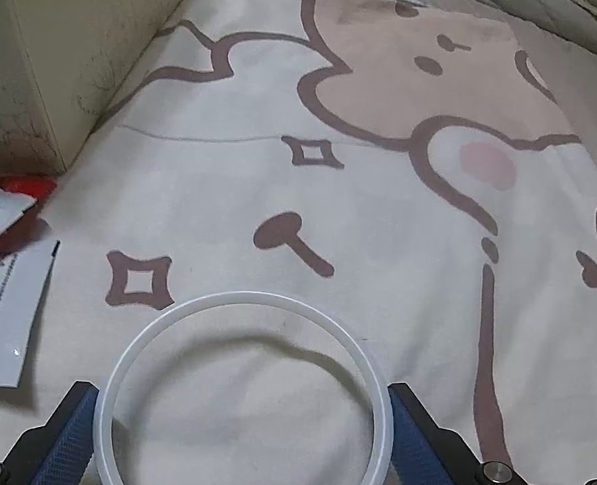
- depth from camera for pixel (394, 166)
[cm] A rough figure will do.
- About 21 cm
- What is the distance between the camera and pixel (147, 462) in cm? A rough figure will do.
- About 10 cm
- In this picture, how far from the camera is pixel (119, 246) in cm? A rough figure will do.
- About 15 cm
- From where this photo was taken, how far away is pixel (429, 277) in cm? A rough figure will do.
- About 17 cm
- What distance is pixel (515, 182) from the camera at in cm? A rough figure will do.
- About 22 cm
- Using depth, how far is pixel (523, 169) from pixel (147, 462) in cm? A rough figure will do.
- About 26 cm
- Does pixel (91, 445) sit beyond the 7.1 cm mark from the camera? (Y/N)
- Y
